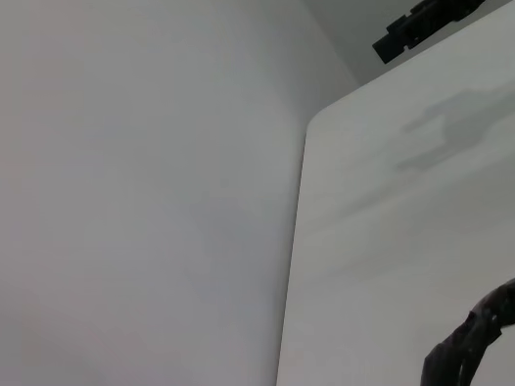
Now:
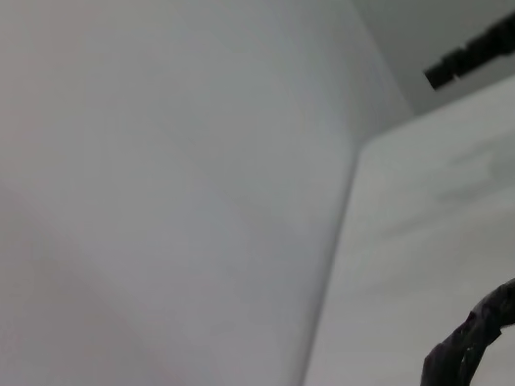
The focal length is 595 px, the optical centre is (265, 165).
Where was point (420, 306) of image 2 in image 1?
[394, 285]
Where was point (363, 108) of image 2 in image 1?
[310, 82]
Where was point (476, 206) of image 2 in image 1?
[437, 175]
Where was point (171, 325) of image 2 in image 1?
[141, 346]
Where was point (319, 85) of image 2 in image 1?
[264, 64]
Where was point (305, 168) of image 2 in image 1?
[260, 153]
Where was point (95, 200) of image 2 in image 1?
[40, 225]
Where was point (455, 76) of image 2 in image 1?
[406, 48]
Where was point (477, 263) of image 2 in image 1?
[446, 235]
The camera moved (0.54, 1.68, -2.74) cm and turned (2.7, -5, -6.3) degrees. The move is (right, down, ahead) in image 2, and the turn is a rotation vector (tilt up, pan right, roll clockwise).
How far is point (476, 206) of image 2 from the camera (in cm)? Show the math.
Same point in image 1: (437, 175)
Lens distortion: small
Without the rotation = (437, 175) rotated by (-2.7, 5, 6.3) degrees = (492, 226)
Parallax in y = 226 - 206 = 20 px
Pixels from centre = 226 - 165 = 61 px
Depth = (focal length · move down - pixels from centre · move ahead) / parallax = (595 · 1.68 - 61 · (-2.74)) / 20 = (999.6 - (-167.14)) / 20 = 1166.74 / 20 = 58.3 cm
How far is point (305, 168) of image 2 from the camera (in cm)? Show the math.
Same point in image 1: (260, 153)
Lens distortion: small
Without the rotation = (260, 153) rotated by (-2.7, 5, 6.3) degrees = (312, 183)
Parallax in y = 183 - 168 = 15 px
Pixels from centre = 183 - 165 = 18 px
Depth = (focal length · move down - pixels from centre · move ahead) / parallax = (595 · 1.68 - 18 · (-2.74)) / 15 = (999.6 - (-49.32)) / 15 = 1048.92 / 15 = 69.9 cm
